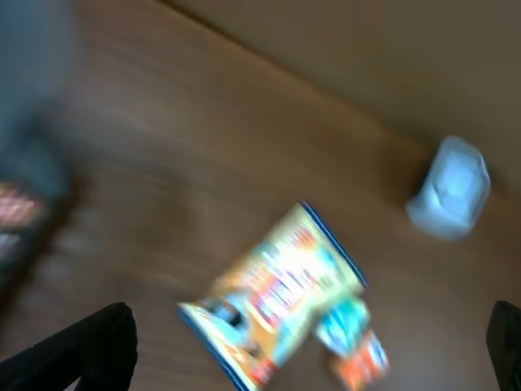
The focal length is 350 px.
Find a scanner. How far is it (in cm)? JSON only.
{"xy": [449, 187], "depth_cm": 55.7}
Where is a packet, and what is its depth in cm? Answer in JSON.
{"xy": [279, 288], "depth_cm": 46.3}
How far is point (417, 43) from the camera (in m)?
0.478
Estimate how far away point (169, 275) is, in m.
0.454
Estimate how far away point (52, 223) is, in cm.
41.5
